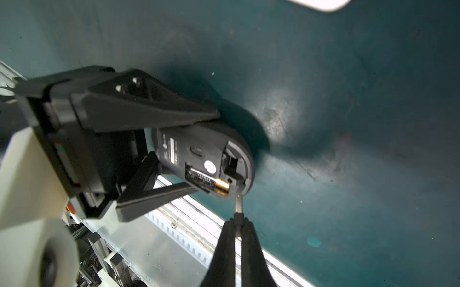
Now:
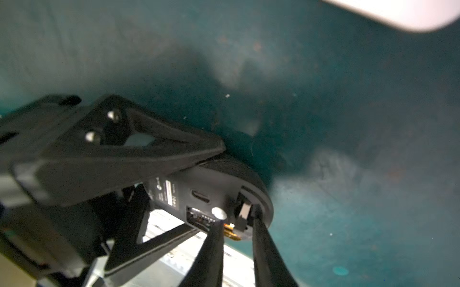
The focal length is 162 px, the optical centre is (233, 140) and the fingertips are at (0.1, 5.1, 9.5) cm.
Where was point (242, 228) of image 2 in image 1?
[228, 181]
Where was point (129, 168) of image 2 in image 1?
[143, 113]
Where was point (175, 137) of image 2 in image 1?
[180, 102]
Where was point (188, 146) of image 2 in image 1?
[189, 108]
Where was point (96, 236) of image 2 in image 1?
[114, 174]
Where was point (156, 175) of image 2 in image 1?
[162, 124]
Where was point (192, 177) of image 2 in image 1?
[190, 134]
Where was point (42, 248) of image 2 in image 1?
[79, 168]
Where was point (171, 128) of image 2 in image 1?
[177, 96]
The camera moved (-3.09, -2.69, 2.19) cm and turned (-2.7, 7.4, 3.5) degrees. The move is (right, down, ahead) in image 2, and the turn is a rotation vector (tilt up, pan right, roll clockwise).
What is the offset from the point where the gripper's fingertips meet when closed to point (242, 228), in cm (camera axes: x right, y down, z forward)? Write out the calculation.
Match in image 1: (228, 181)
Lens distortion: small
Corrected for the turn = (228, 181) rotated by (2.7, -7.4, -3.5) degrees = (209, 174)
Shift in y = 174 - 228 = -54 px
Pixels from centre = 174 - 140 = 34 px
Depth = (focal length * move down - pixels from centre * move ahead) / shift = (162 * (-2.69) - 34 * 2.19) / (-54) = (-435.78 - 74.46) / (-54) = -510.24 / (-54) = 9.4 cm
Right of the camera ≈ 0.5 cm
Down from the camera ≈ 4.8 cm
From the fingertips = (right, down, depth) - fingertips = (0.5, 4.8, 9.4) - (0.1, 5.1, 9.5) = (0.4, -0.3, -0.1) cm
Would the fingertips close on that exact spot? yes
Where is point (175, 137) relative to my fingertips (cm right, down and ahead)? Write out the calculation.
Match in image 1: (180, 102)
Lens distortion: small, but non-square pixels can throw off triangulation
Depth by eye ≈ 10.4 cm
Right of the camera = (x - centre x) * depth / focal length = (175 - 233) * 10.4 / 162 = -3.7 cm
Down from the camera = (y - centre y) * depth / focal length = (137 - 140) * 10.4 / 162 = -0.2 cm
From the fingertips = (right, down, depth) - fingertips = (-3.7, -0.2, 10.4) - (0.1, 5.1, 9.5) = (-3.8, -5.3, 0.9) cm
Would the fingertips close on that exact spot? no
